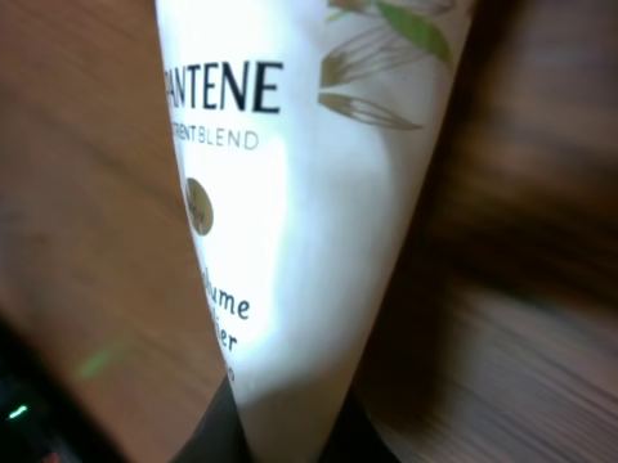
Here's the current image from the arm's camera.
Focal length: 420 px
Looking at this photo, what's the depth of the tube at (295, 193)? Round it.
The estimated depth of the tube at (295, 193) from the camera is 6 cm.

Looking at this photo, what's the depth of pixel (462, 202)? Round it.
The estimated depth of pixel (462, 202) from the camera is 9 cm.

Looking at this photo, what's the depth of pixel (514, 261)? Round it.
The estimated depth of pixel (514, 261) from the camera is 9 cm.

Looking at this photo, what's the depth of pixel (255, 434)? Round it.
The estimated depth of pixel (255, 434) from the camera is 6 cm.

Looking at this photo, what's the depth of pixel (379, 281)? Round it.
The estimated depth of pixel (379, 281) from the camera is 7 cm.

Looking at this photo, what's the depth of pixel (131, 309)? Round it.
The estimated depth of pixel (131, 309) from the camera is 21 cm.

